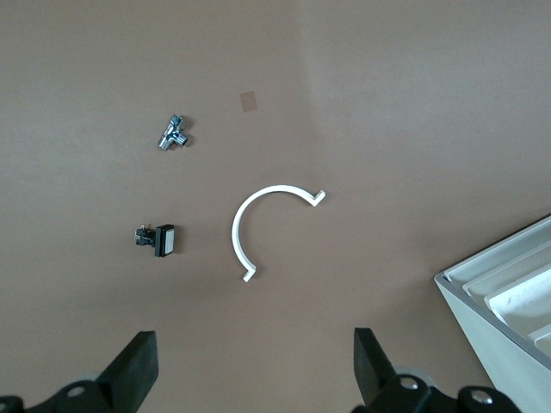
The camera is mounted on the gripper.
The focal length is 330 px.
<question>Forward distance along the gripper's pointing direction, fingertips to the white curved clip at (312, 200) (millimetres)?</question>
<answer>Around 384 mm to go.</answer>
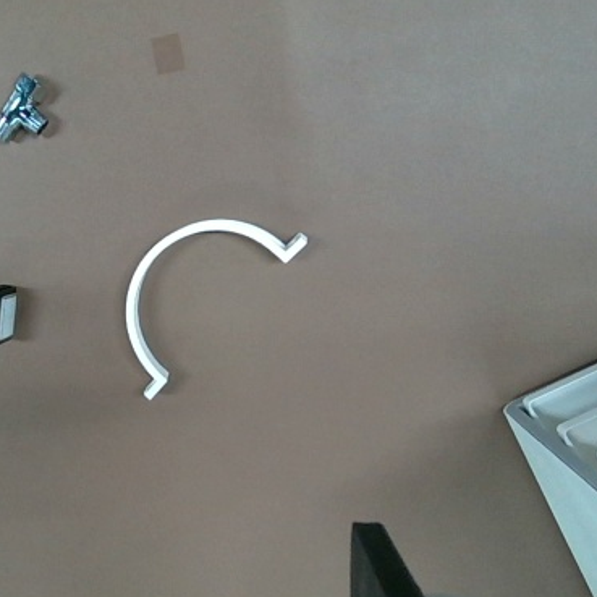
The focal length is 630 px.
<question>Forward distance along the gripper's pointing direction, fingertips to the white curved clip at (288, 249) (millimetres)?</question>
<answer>Around 378 mm to go.</answer>
